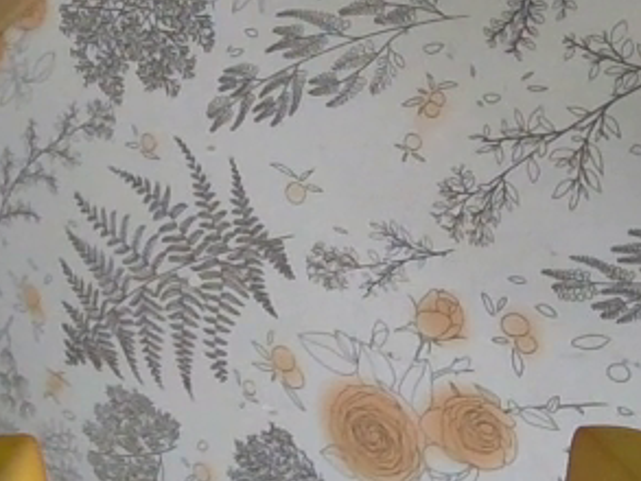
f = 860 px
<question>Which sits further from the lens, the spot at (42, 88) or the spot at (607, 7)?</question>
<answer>the spot at (42, 88)</answer>
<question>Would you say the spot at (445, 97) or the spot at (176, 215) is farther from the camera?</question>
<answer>the spot at (176, 215)</answer>
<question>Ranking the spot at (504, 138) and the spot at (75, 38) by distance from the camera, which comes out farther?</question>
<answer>the spot at (75, 38)</answer>
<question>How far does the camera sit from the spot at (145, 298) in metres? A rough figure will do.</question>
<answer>~0.37 m</answer>
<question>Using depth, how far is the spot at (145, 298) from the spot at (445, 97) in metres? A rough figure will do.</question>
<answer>~0.17 m</answer>
